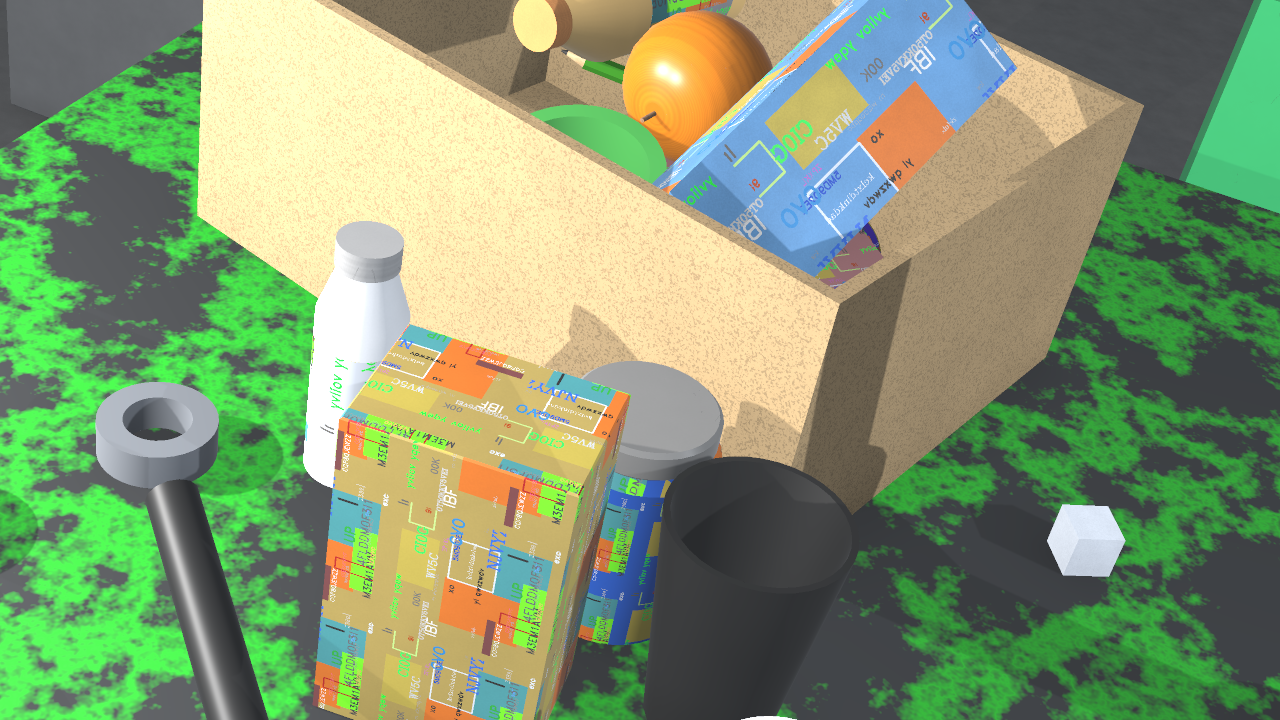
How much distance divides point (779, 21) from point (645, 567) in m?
0.428

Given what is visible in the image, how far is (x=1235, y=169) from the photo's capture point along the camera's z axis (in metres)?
2.419

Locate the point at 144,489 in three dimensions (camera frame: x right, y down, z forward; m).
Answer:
(-0.230, 0.060, 0.807)

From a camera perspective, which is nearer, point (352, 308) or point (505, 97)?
point (352, 308)

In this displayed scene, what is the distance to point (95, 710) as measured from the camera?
0.701 meters

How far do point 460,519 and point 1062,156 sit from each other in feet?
1.276

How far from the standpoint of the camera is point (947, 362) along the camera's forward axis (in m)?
0.880

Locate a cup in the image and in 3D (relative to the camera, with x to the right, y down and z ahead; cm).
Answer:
(729,621), at (3.5, 10.1, 67.5)

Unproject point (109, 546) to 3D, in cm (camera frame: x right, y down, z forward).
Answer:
(-23.6, 8.3, 77.4)

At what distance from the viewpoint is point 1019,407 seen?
0.983m

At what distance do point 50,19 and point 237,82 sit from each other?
1.728 metres

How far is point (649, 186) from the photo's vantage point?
77.1cm

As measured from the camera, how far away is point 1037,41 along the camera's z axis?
3456 millimetres

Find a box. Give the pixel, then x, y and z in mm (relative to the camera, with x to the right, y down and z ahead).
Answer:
[462,534], at (-66, 65, 645)

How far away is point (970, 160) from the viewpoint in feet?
3.281

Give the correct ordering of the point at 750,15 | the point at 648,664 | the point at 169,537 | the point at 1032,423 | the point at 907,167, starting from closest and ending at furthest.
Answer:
the point at 169,537 → the point at 648,664 → the point at 907,167 → the point at 1032,423 → the point at 750,15

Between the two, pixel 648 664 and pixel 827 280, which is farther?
pixel 827 280

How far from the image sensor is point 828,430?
789 mm

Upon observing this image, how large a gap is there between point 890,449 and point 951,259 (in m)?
0.118
